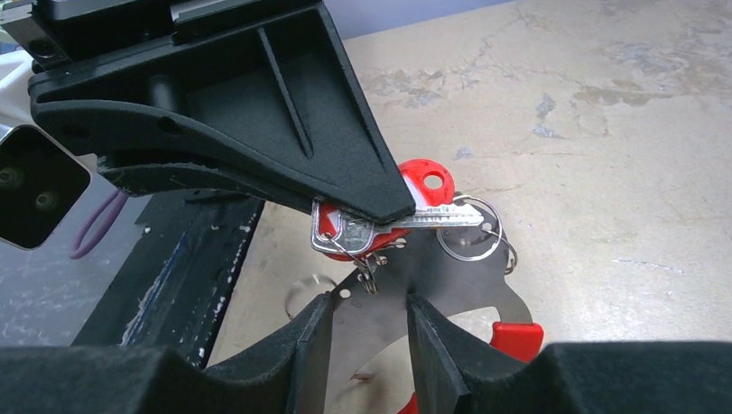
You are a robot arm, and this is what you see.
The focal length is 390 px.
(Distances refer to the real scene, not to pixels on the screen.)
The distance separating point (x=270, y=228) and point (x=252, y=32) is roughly 21.5 centimeters.
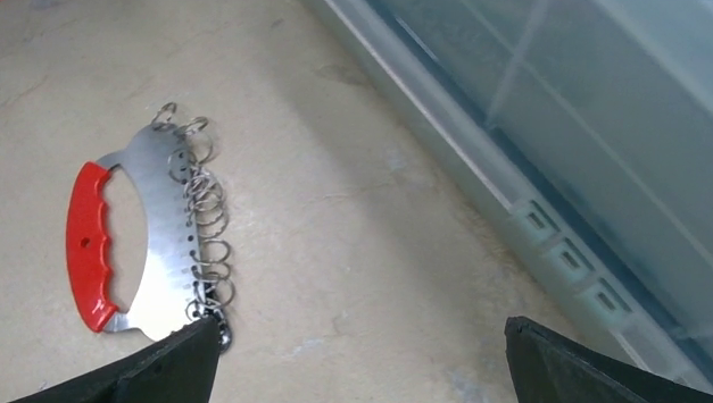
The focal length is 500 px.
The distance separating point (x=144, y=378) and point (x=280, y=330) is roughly 20.6 centimeters.
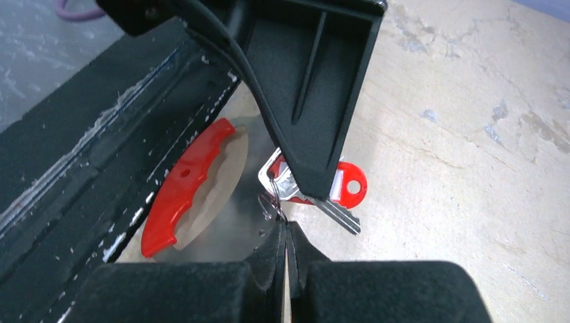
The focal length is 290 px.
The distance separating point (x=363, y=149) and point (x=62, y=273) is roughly 22.7 centimeters.
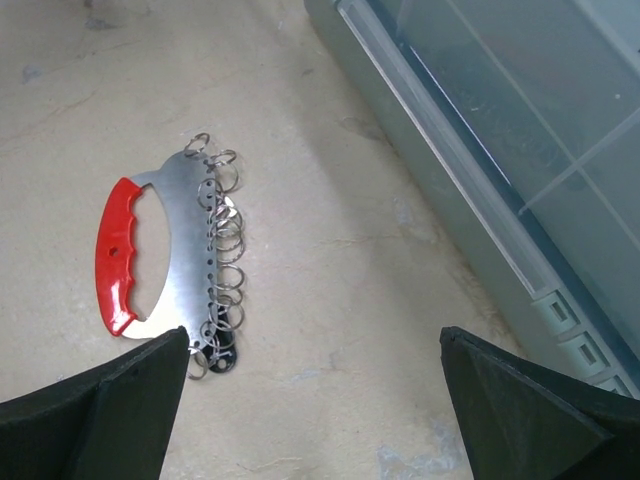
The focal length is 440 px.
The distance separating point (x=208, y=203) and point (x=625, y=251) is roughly 25.1 centimeters.
